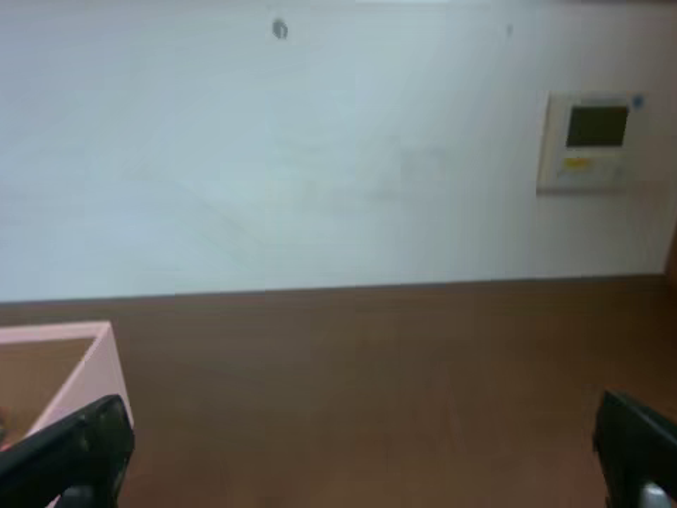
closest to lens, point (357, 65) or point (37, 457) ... point (37, 457)
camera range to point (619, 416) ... 8.4 cm
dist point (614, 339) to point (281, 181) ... 44.7 cm
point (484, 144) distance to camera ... 59.5 cm
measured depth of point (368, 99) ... 56.7 cm
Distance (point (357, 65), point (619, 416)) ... 53.6 cm
